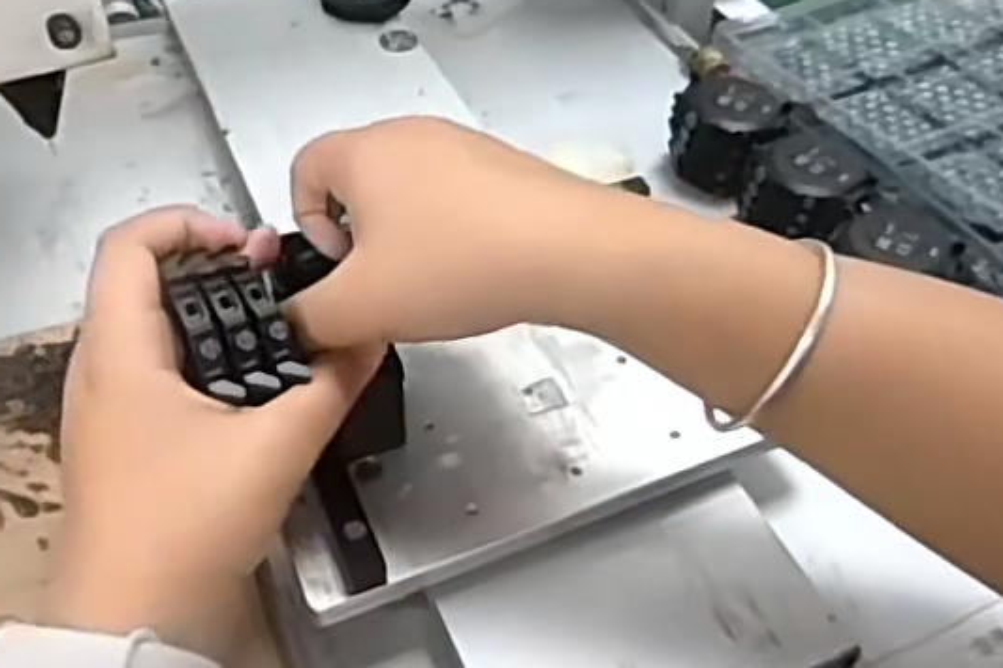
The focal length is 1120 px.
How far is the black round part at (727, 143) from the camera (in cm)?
56.6
